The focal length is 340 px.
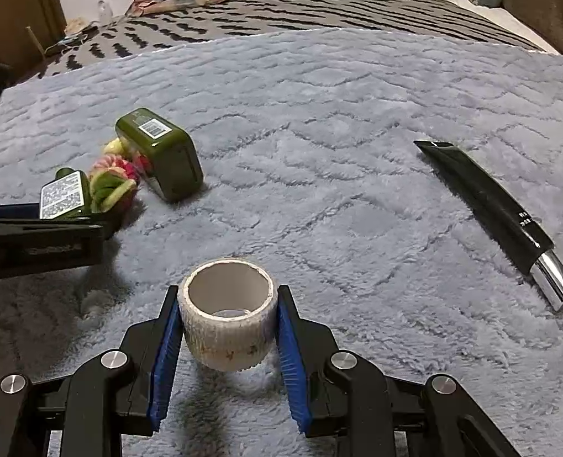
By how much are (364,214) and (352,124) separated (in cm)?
11.3

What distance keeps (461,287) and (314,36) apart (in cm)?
49.2

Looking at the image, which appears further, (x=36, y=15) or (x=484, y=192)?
(x=36, y=15)

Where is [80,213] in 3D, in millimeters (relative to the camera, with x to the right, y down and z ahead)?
(-126, -9, 188)

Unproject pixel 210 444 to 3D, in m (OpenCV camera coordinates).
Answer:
(-0.023, 0.080, 0.106)

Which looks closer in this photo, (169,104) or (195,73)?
(169,104)

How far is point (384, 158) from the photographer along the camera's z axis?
230 mm

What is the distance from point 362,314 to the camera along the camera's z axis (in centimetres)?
14.3

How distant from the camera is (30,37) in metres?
1.168

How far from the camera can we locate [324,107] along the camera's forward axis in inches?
11.70

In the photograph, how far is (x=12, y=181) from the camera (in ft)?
0.875

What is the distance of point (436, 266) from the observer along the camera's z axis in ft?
0.515

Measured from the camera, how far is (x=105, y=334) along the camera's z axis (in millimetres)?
144

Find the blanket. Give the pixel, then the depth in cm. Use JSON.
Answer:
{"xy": [336, 182], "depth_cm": 21.4}

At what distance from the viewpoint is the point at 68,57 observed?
0.823 metres

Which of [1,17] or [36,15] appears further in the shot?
[36,15]

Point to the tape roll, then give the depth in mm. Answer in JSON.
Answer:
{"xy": [228, 320], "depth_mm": 95}

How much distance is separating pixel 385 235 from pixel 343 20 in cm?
67.0

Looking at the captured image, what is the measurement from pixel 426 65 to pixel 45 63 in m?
1.574
